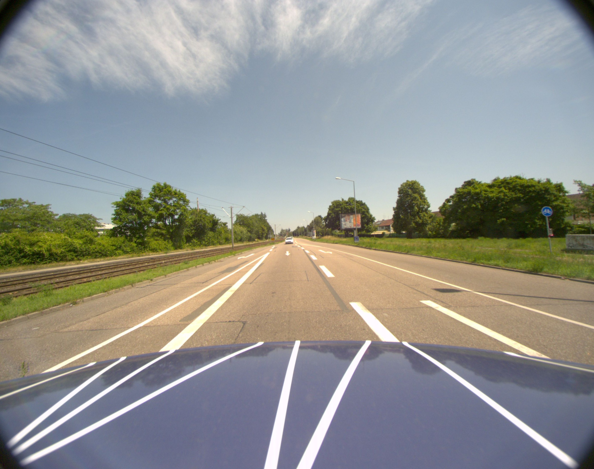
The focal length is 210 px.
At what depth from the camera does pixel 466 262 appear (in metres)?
10.6

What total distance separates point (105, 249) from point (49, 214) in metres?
57.1

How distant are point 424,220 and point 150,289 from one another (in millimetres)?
55005

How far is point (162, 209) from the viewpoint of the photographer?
33.0m

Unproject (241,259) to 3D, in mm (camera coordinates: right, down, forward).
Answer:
(-4767, 1900, 17484)

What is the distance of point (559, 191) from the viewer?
30.0m

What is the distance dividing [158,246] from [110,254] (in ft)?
25.0

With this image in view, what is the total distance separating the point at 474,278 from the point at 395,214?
167 ft

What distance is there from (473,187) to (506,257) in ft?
106

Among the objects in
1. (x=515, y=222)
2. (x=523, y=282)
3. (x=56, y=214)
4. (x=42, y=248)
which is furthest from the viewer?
(x=56, y=214)

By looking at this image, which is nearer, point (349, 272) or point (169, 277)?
point (349, 272)

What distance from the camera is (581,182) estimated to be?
80.3 ft

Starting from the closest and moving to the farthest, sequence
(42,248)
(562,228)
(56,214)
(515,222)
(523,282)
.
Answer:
(523,282)
(42,248)
(515,222)
(562,228)
(56,214)

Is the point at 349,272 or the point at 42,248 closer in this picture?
the point at 349,272

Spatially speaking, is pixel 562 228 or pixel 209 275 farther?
pixel 562 228

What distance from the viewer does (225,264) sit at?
14.6m

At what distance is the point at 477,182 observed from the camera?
1405 inches

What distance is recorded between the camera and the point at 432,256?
13352 mm

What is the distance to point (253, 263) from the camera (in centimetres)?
1428

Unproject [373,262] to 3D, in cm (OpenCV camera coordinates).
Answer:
(457, 153, 1263)

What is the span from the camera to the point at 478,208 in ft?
107

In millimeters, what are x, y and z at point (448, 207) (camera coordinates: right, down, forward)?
(28107, -5422, 39001)

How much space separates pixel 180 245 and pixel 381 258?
117 feet
